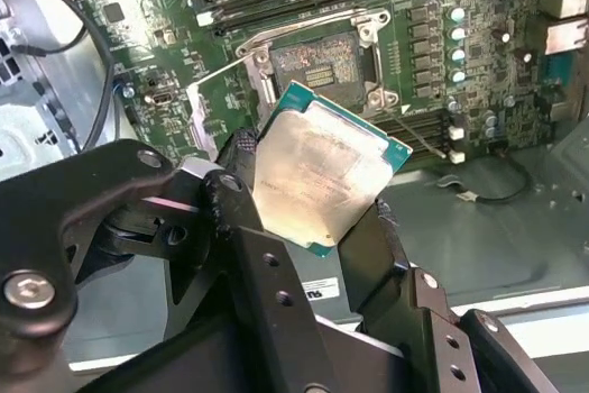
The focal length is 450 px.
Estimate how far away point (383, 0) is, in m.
0.278
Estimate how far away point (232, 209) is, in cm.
10.2
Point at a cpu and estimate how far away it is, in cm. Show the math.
Position in the image: (324, 172)
Edge pixels: (259, 141), (368, 205)
Apparent size = √((368 − 259)² + (205 − 141)²) = 126 px
Real size ≈ 4.2 cm
Distance from the camera = focal length × real size ÷ apparent size = 450 × 4.2 ÷ 126 = 15.0 cm
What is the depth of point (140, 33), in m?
0.294
